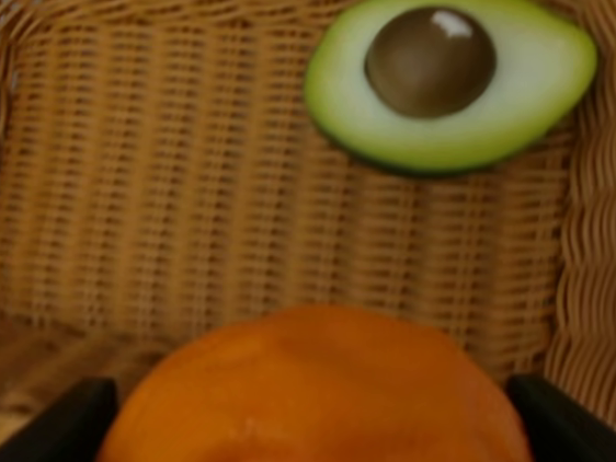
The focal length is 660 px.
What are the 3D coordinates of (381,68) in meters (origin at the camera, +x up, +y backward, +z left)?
(0.050, -0.204, -0.023)

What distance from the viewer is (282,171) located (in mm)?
258

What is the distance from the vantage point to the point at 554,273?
22.8 centimetres

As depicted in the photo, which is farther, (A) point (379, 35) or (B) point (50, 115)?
(B) point (50, 115)

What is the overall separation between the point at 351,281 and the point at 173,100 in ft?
0.349

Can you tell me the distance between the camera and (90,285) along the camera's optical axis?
26.9 cm

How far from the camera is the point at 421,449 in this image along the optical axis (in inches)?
3.30

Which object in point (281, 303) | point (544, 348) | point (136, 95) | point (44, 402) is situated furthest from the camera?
point (136, 95)

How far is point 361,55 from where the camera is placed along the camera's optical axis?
0.211 m

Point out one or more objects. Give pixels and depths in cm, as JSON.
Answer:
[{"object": "light orange basket", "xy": [161, 195], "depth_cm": 27.0}]

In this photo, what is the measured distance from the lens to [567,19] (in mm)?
234

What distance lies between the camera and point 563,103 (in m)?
0.205

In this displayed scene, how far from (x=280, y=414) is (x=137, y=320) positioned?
0.192 m

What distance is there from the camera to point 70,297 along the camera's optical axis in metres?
0.270

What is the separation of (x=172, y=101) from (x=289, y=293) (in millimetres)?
95

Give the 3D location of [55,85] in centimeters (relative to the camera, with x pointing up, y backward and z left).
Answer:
(6.3, -28.7, 10.9)

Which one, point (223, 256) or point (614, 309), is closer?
point (614, 309)

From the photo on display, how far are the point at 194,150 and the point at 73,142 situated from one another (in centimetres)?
5.5
